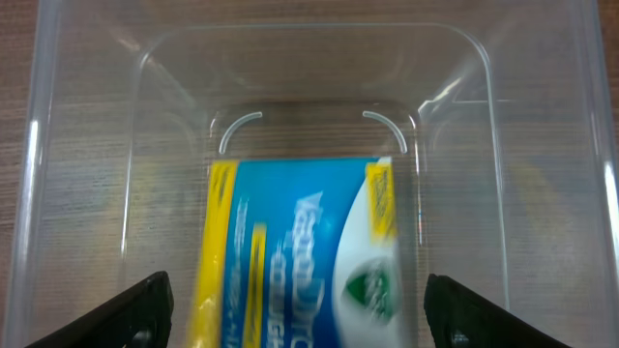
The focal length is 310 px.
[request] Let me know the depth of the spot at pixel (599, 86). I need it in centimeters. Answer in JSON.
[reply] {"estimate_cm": 17.4}
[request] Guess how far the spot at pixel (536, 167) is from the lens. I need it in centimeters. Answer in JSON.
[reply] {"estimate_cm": 16.9}
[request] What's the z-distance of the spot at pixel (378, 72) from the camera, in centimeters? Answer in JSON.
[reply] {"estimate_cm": 17.8}
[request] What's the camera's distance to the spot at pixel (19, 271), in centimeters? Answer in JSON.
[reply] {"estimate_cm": 17.0}
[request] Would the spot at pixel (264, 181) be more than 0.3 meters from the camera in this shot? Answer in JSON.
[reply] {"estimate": false}
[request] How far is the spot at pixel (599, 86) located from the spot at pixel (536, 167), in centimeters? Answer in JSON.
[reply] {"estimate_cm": 6.0}
